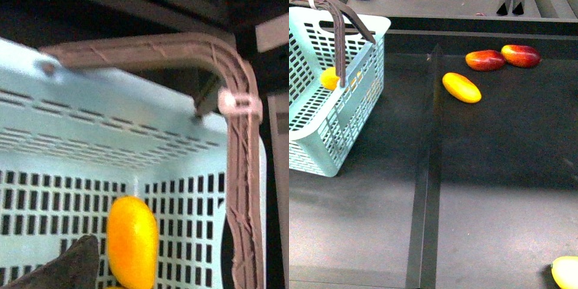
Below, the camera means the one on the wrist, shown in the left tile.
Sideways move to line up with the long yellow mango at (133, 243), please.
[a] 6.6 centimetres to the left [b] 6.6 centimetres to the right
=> a
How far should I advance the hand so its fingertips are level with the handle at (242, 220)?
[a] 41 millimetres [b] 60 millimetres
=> b
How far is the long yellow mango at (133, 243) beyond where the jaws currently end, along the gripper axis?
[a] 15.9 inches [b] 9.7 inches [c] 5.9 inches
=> b
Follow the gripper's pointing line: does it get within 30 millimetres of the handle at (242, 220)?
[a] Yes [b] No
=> b
